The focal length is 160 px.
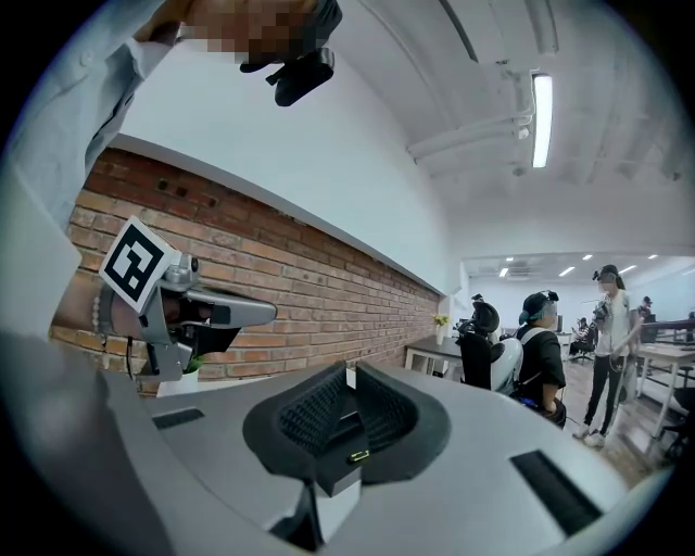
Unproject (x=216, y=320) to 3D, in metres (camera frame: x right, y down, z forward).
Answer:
(-0.145, 0.047, 0.149)

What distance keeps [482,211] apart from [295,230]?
338.8cm

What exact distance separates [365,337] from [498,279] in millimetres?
7253

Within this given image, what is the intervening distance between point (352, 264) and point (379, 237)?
0.240m

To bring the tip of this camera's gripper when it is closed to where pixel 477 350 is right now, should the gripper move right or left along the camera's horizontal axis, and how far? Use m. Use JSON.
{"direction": "right", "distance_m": 0.754}

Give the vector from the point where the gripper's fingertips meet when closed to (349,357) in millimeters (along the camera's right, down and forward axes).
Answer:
(10, 465, 895)

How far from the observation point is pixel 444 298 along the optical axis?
2739 millimetres

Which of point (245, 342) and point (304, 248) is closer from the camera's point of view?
point (245, 342)

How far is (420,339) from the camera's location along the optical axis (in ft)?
6.727

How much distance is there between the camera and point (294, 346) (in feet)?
2.386

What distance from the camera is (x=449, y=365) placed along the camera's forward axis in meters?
3.097

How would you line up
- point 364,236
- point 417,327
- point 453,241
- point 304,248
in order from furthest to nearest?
point 453,241, point 417,327, point 364,236, point 304,248

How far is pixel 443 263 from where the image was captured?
7.886 ft

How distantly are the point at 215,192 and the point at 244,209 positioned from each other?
0.436 feet

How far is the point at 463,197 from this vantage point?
2.490m

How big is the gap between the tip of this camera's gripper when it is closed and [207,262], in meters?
0.629

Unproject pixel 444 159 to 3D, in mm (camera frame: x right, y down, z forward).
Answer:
(1320, -1636, 1773)

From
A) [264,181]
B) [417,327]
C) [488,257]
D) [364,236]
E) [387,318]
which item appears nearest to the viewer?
[264,181]

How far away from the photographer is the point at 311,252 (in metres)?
0.801

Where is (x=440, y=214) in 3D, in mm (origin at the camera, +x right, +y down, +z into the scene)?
(1501, -1040, 2386)

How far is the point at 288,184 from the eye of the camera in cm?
54.7

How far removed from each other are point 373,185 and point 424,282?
123.0 cm

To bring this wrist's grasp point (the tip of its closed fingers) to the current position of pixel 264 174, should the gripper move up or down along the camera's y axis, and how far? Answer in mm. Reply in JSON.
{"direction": "up", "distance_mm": 414}

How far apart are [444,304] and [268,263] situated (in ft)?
9.796

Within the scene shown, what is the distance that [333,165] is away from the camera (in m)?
0.719

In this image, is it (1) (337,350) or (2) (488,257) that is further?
(2) (488,257)

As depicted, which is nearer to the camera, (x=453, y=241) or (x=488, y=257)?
(x=488, y=257)
